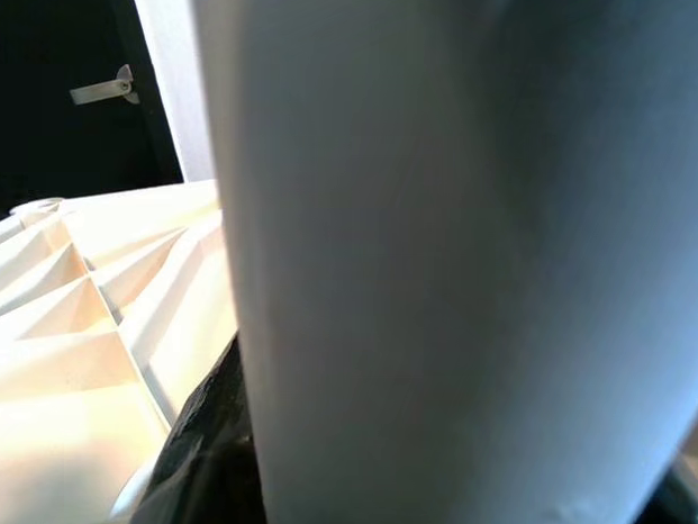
(1) For this image, determine the depth of the leg at pixel (443, 263). Roughly is fine. Don't use digits.
Solution: five centimetres
(2) what is distance of pixel (393, 477) to the camera
Roughly is fine. Don't use digits.
Solution: six centimetres
(3) How far is the leg at pixel (443, 263) located from pixel (393, 477)? Roughly is fine. Don't use digits.
Solution: three centimetres
(4) Would you say pixel (315, 446) lies more than 3 centimetres from where the camera is?
Solution: yes
(5) What's the camera depth reading for pixel (304, 301)? Roughly is fine. Don't use digits.
Solution: five centimetres
(6) I'd like the distance from the camera to pixel (624, 305). Roughly is fine. Don't use digits.
Solution: five centimetres
